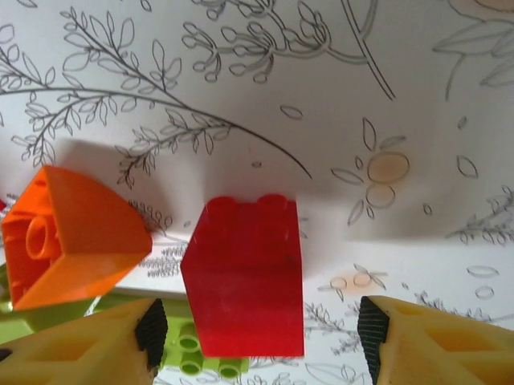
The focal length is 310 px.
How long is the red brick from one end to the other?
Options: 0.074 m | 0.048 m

0.048 m

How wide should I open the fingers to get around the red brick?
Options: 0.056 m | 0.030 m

0.030 m

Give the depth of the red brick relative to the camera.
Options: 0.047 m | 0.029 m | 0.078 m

0.078 m

